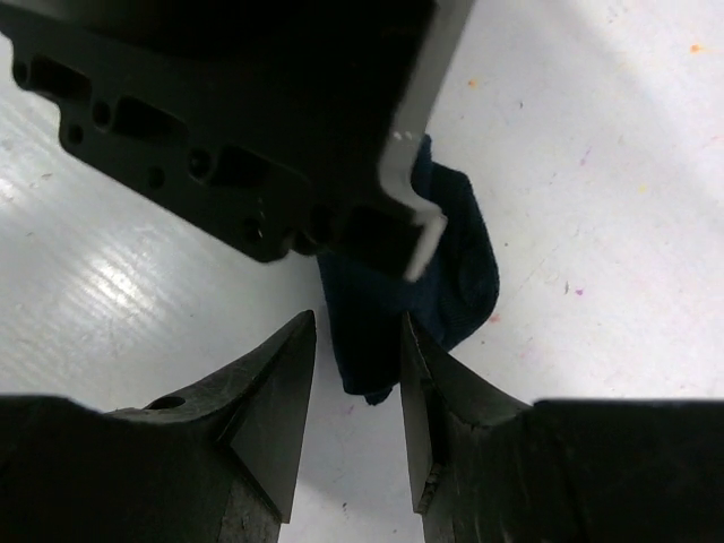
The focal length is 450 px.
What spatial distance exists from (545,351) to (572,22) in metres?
0.14

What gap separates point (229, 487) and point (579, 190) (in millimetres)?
175

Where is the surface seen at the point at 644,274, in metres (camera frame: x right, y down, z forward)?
(0.121, 0.002, 0.196)

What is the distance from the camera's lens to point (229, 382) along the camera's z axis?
0.286ft

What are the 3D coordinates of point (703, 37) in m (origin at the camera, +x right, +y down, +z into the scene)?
(0.147, -0.102, 0.195)

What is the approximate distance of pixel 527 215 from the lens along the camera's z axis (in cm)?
18.2

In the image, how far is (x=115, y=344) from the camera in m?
0.15

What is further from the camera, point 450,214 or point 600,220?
point 600,220

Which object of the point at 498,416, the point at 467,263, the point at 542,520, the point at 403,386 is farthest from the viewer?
the point at 467,263

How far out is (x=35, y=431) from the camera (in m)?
0.03

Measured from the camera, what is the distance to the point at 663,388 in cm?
20.1

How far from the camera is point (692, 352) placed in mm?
204

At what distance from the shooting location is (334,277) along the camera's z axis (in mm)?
152

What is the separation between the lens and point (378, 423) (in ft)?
0.57

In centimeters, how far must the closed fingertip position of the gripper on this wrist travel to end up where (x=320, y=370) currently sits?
3.0

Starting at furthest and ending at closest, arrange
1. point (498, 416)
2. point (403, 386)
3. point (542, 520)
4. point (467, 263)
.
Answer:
1. point (467, 263)
2. point (403, 386)
3. point (498, 416)
4. point (542, 520)

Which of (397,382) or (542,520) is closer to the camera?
(542,520)

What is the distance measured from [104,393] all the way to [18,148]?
8.5 cm

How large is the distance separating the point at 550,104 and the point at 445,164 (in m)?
0.05

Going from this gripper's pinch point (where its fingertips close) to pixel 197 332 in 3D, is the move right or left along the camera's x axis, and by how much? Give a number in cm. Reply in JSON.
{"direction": "left", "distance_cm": 5.6}

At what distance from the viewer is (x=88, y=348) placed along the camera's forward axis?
14.9 centimetres

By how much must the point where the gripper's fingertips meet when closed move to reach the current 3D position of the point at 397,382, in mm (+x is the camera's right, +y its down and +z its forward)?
(15, 23, 13)

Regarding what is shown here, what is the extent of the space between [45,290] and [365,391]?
113 millimetres

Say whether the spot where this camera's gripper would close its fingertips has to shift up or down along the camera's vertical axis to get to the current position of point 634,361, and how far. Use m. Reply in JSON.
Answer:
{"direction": "down", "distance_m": 0.023}

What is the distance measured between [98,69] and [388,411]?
0.15m

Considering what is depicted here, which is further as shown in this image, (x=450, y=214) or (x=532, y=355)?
(x=532, y=355)

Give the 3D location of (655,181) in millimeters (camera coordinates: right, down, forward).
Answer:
(125, -39, 194)
